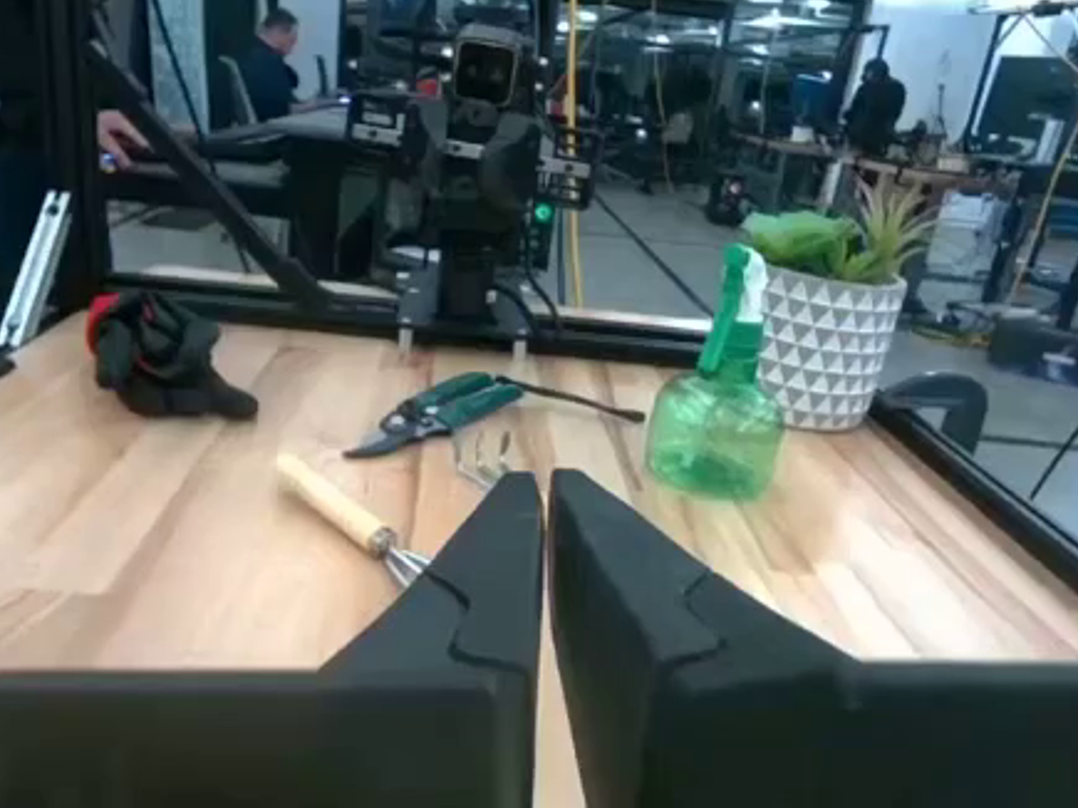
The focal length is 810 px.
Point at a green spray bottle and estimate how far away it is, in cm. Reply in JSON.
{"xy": [714, 434], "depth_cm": 50.6}
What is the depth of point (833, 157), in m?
5.128
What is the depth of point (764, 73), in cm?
518.6
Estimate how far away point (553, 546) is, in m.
0.089
